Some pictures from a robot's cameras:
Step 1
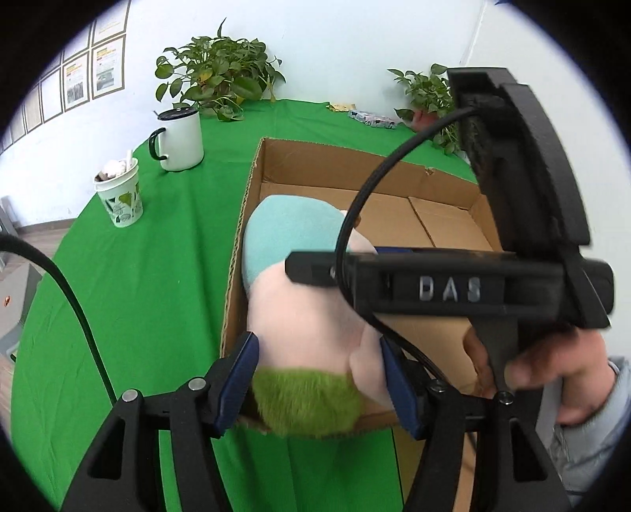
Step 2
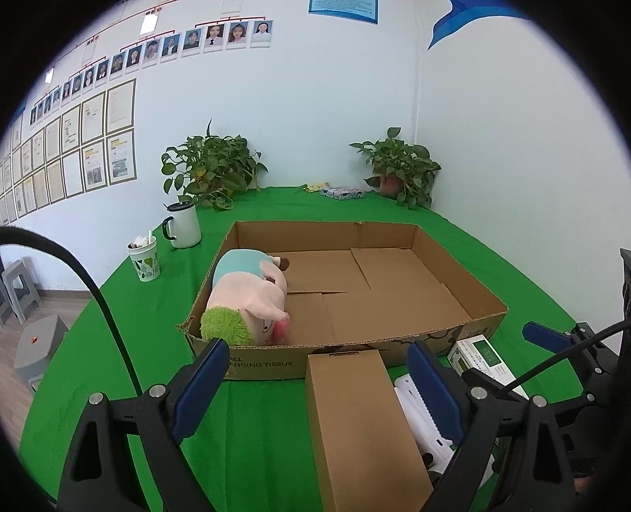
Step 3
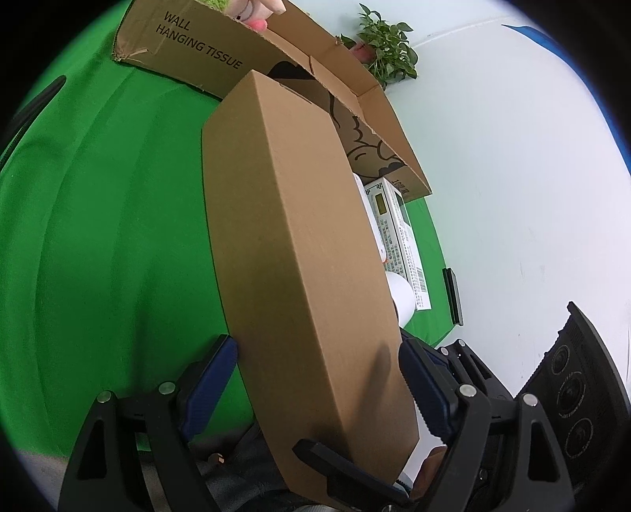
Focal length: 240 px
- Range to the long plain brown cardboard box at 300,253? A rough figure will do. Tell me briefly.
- Somewhere near 0.09 meters.
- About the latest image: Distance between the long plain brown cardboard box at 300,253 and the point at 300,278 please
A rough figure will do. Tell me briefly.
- Somewhere around 0.01 meters.
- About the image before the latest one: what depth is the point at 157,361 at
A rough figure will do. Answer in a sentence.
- The camera is 0.27 meters from the point at 157,361.
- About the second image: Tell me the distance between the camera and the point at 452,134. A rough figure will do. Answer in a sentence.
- The point at 452,134 sits about 0.87 meters away.
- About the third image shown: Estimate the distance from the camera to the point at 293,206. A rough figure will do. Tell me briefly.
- Around 0.10 meters.
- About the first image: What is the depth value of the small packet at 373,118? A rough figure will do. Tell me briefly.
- About 0.78 meters.
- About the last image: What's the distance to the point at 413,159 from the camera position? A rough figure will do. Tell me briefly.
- Looks like 0.38 meters.
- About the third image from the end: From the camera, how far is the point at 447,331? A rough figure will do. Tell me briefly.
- Approximately 0.25 meters.
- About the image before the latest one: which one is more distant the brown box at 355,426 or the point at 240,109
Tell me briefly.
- The point at 240,109.
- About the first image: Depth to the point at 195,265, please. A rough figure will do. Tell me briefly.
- Somewhere near 0.24 meters.
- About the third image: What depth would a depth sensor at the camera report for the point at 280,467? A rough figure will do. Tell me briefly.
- Estimated at 0.10 meters.
